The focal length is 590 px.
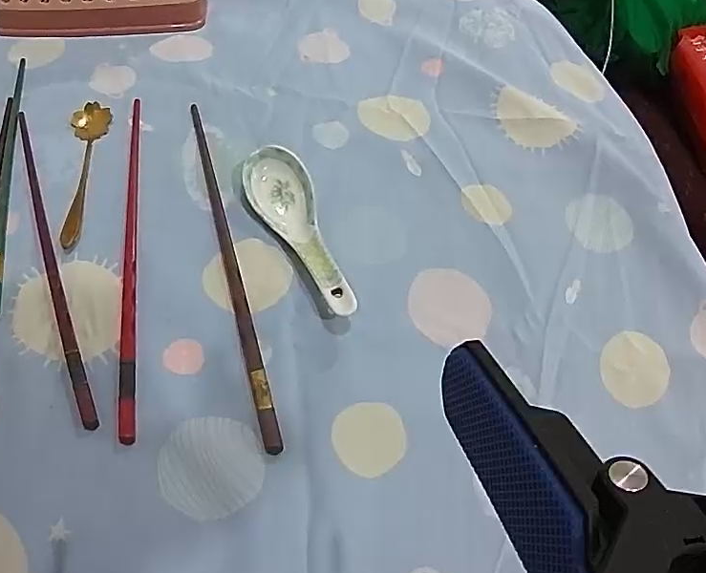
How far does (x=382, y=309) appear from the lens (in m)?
0.305

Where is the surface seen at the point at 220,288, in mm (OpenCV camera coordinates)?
(-67, 2, 298)

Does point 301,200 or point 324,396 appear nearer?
point 324,396

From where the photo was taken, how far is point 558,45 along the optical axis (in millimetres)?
476

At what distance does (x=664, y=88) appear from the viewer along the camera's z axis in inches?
37.87

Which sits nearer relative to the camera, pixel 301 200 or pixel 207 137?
pixel 301 200

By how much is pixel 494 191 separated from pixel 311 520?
0.744ft

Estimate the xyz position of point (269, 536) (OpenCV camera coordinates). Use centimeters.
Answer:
(-2.9, 10.4, 23.0)

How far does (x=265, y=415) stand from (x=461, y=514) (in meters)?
0.100

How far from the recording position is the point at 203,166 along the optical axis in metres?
0.345

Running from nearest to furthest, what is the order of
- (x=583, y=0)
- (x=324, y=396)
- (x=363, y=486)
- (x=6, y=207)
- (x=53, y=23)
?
(x=363, y=486), (x=324, y=396), (x=6, y=207), (x=53, y=23), (x=583, y=0)

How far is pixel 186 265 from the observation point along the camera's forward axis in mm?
303

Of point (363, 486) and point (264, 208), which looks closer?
point (363, 486)

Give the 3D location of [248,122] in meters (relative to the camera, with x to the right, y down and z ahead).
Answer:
(-0.067, -0.107, 0.372)

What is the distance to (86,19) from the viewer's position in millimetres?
408

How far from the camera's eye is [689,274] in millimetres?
337

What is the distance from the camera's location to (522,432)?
92mm

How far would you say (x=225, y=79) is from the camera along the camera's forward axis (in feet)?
1.306

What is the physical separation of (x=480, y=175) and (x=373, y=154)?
71 mm

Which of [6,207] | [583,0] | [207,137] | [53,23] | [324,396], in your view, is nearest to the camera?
[324,396]

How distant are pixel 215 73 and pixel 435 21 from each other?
7.94 inches

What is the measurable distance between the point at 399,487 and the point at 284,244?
146 mm

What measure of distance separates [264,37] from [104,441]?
1.093ft
